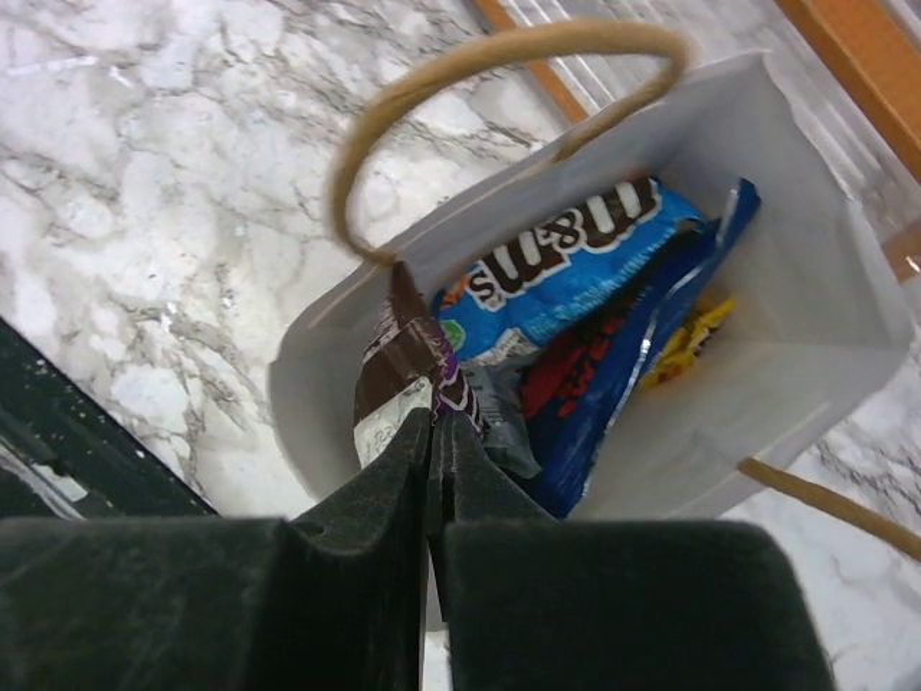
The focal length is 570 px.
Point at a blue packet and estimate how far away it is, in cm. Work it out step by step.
Position in the image: (561, 269)
Edge pixels: (536, 226), (595, 309)
Size in the image = √((595 − 536)² + (309 − 226)²) = 102 px
Real size ≈ 3.6 cm
Depth = focal length × real size ÷ size in the image = 570 × 3.6 ÷ 102 = 20.1 cm
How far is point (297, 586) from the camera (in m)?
0.033
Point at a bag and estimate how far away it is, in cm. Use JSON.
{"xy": [816, 334], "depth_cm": 18.9}
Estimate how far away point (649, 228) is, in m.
0.183
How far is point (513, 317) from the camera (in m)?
0.212
